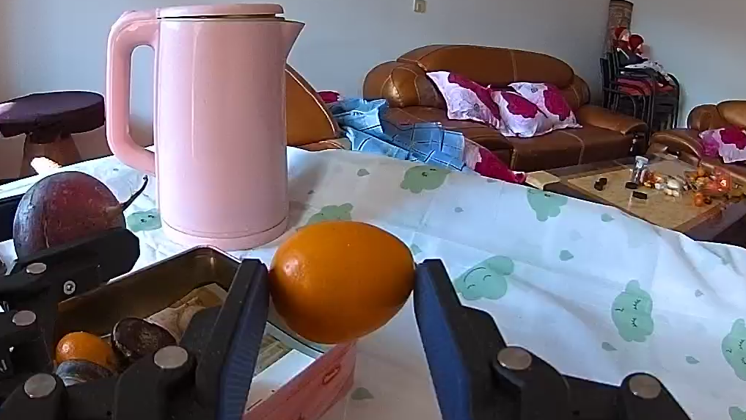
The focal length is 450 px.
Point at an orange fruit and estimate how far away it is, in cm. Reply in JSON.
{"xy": [339, 280], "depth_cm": 11.2}
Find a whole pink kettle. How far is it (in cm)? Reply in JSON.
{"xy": [216, 161], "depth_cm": 40.4}
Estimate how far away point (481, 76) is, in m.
2.86
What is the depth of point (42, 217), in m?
0.14
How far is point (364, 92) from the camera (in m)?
2.82
